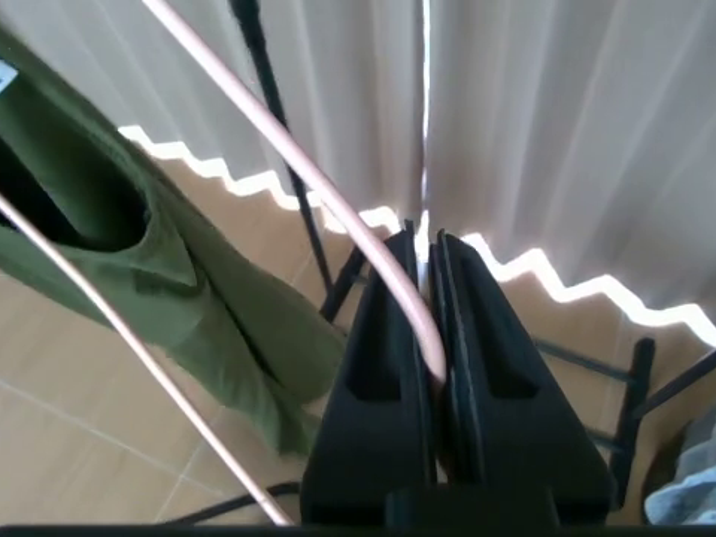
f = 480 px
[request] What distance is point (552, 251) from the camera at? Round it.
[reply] About 111 cm.
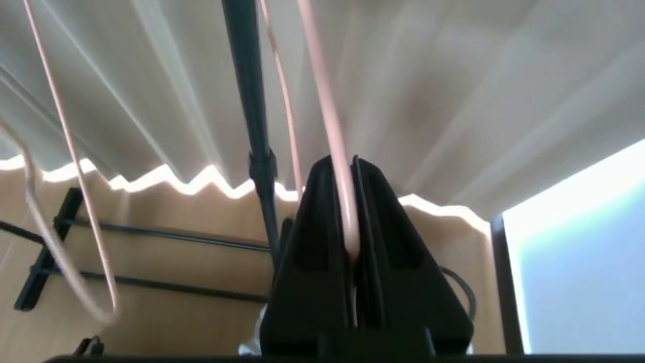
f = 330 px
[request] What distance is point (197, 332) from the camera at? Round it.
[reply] About 95 cm.
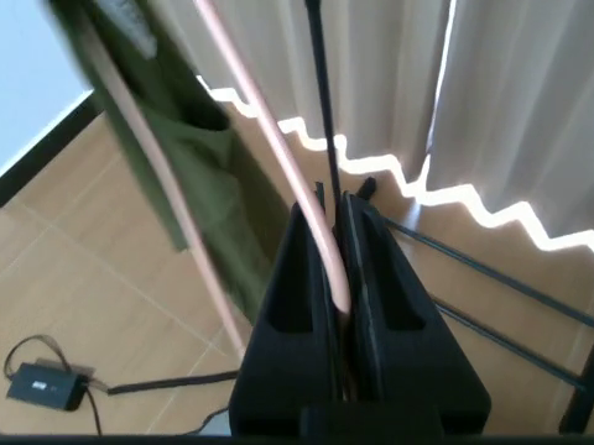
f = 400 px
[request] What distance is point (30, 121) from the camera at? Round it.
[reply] About 156 cm.
